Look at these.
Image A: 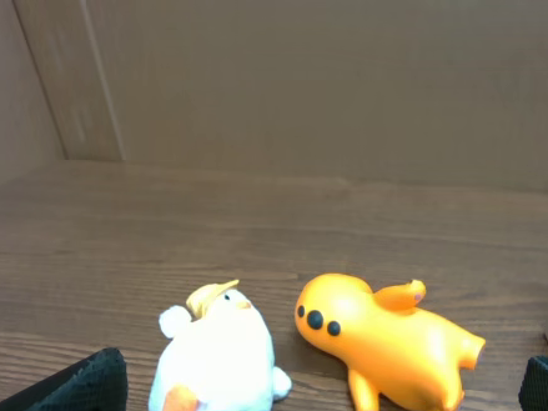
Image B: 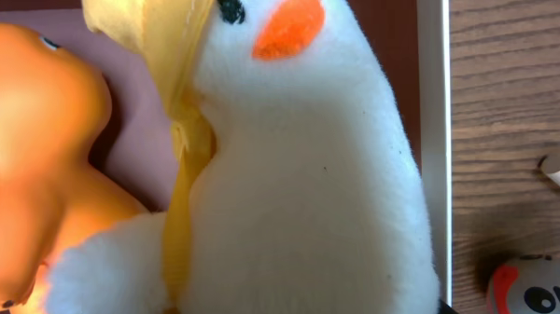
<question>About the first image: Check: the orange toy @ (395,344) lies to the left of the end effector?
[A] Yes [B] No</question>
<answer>B</answer>
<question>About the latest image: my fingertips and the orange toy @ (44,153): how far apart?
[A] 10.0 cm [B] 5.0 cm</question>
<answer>A</answer>
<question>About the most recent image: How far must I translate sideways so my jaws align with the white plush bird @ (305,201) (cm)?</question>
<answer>0.3 cm to the right</answer>
